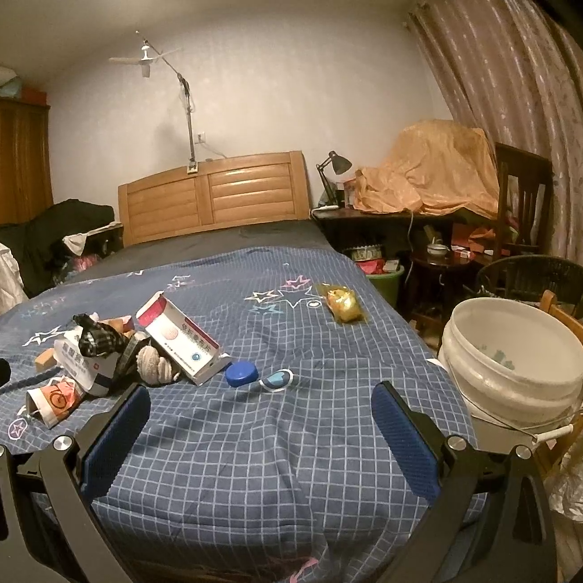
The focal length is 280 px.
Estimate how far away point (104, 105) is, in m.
1.647
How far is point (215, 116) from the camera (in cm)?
172.3
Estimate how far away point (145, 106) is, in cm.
167.5
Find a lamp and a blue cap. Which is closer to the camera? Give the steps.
Lamp: at (340, 164), depth ≈ 150.3 cm
Blue cap: at (240, 373), depth ≈ 31.8 cm
Compare the depths: 31.8 < 150.3
Closer to the camera: blue cap
